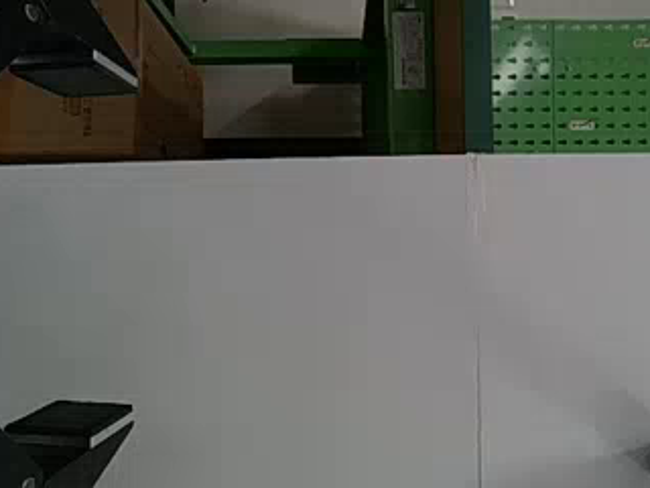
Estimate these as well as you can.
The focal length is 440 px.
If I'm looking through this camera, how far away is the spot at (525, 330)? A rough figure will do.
I'd say 43 cm.

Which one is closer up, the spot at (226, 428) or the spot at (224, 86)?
The spot at (226, 428) is closer.

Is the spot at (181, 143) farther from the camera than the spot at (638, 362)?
yes

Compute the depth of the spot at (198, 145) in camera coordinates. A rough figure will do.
Roughly 113 cm from the viewpoint.

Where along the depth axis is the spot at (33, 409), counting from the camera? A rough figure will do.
Close to 44 cm.

